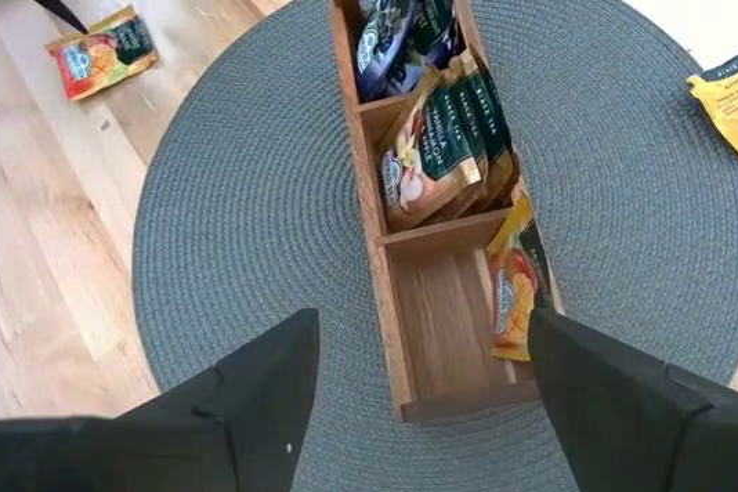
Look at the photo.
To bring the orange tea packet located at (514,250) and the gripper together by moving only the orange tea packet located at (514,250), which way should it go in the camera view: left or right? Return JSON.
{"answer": "left"}

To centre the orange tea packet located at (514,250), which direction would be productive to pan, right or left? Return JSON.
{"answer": "right"}

